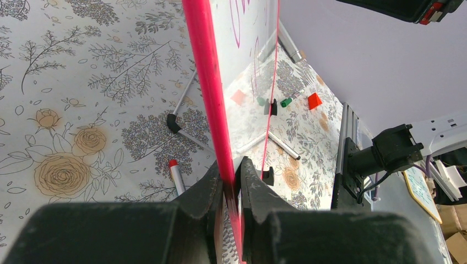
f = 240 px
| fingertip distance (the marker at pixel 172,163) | 13.6 cm |
